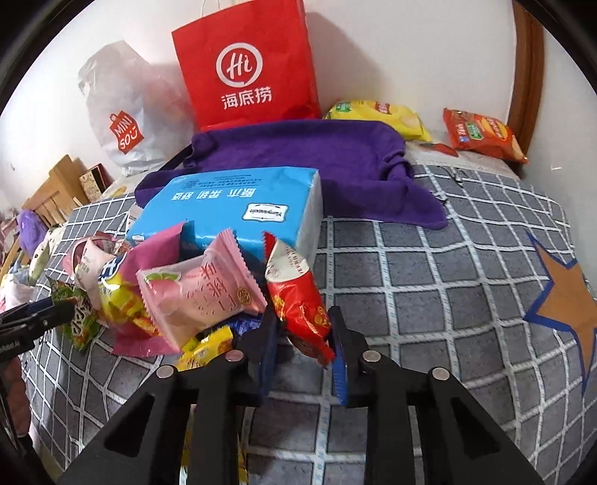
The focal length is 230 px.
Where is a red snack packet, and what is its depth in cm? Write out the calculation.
Position in the image: (297, 300)
Opposite edges: (274, 306), (318, 291)
Apparent size = sqrt((318 - 274)^2 + (306 - 291)^2) = 46 px
Actual size ≈ 2.2 cm
Distance = focal length * actual size / apparent size = 230 * 2.2 / 46 = 11.0 cm
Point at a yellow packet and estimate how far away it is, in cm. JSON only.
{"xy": [399, 116], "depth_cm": 32.5}
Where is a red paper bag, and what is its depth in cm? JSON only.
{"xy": [245, 61], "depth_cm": 26.5}
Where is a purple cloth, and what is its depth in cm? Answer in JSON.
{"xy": [365, 174], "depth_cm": 24.6}
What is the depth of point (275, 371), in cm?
12.9
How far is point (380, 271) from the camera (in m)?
0.169
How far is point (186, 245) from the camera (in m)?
0.141
